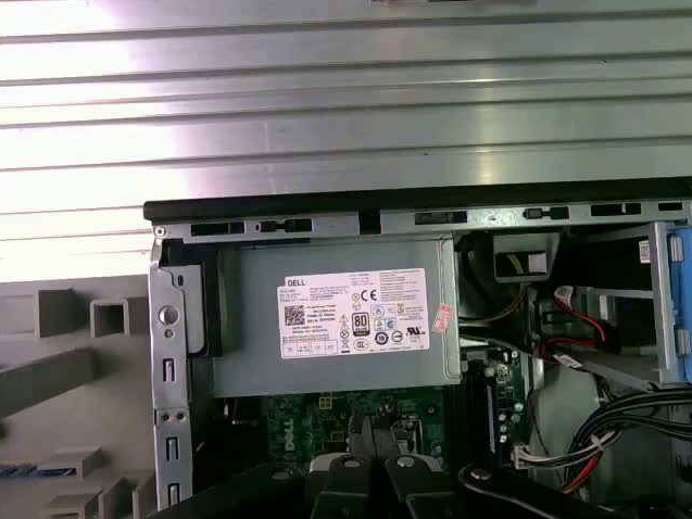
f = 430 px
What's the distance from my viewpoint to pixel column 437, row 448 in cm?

Roughly 35.8 cm from the viewpoint.

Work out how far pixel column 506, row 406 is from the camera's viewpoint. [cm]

It's 36.0 cm away.

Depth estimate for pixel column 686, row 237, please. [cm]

22.4 cm or so.

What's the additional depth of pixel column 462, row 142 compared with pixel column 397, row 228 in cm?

About 17.2 cm further away.

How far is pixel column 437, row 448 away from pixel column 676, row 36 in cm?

Around 43.2 cm, point to point.

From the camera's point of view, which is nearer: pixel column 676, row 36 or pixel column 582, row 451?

Pixel column 582, row 451 is closer to the camera.

